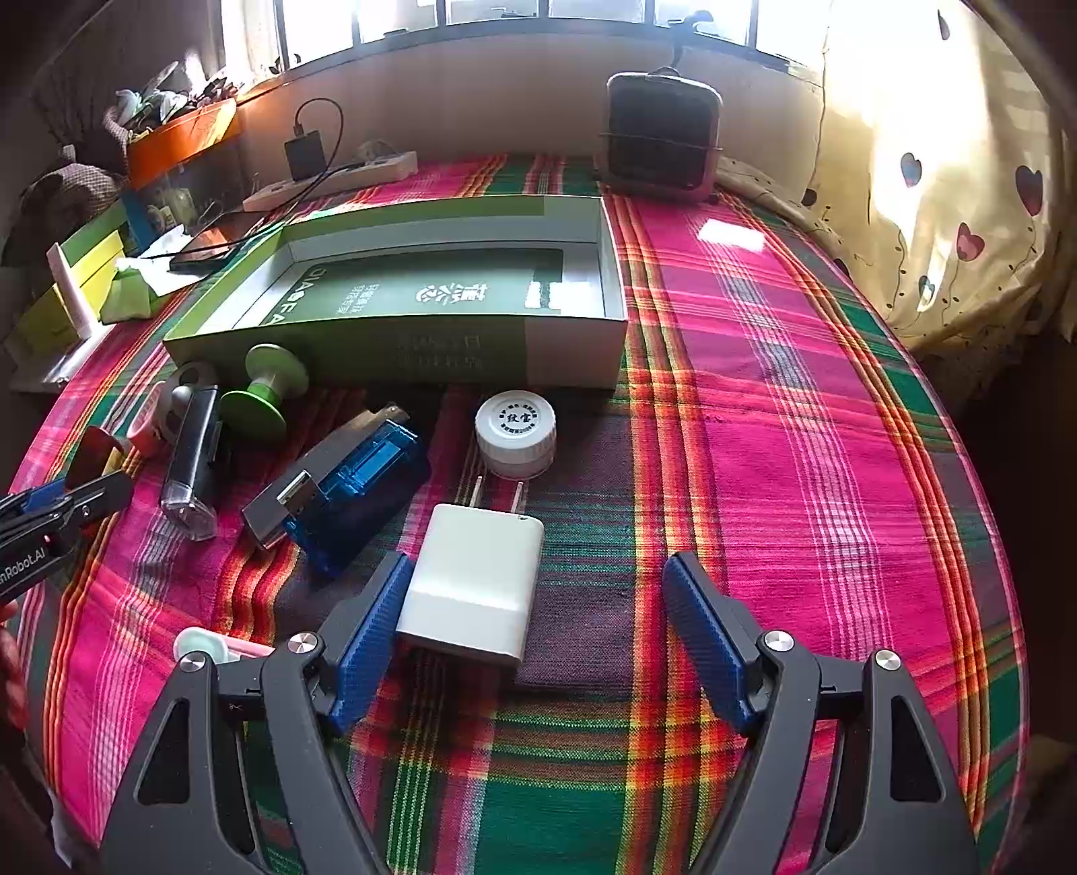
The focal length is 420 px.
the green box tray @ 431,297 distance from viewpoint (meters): 0.214
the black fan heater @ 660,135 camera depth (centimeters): 28.6
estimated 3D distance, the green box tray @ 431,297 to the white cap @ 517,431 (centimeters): 12.5
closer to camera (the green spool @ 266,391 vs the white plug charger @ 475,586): white plug charger
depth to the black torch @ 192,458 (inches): 4.7
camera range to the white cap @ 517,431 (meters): 0.133
